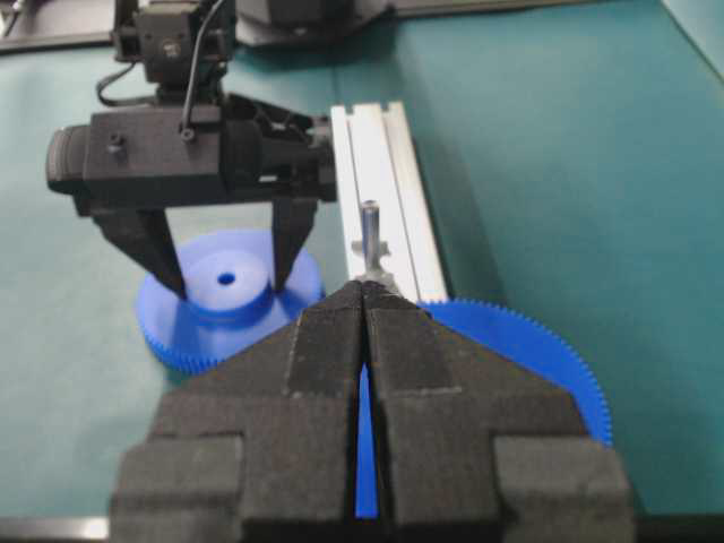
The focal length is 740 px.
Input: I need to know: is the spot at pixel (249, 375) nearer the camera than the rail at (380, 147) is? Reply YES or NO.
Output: YES
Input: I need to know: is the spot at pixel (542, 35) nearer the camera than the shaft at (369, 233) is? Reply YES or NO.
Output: NO
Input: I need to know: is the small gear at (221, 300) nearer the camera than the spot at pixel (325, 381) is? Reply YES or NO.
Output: NO
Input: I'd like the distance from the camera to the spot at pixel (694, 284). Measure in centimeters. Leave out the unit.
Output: 50.5
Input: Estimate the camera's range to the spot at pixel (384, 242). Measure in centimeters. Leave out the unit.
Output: 51.9
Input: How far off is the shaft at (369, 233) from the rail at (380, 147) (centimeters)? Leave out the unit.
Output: 13.8
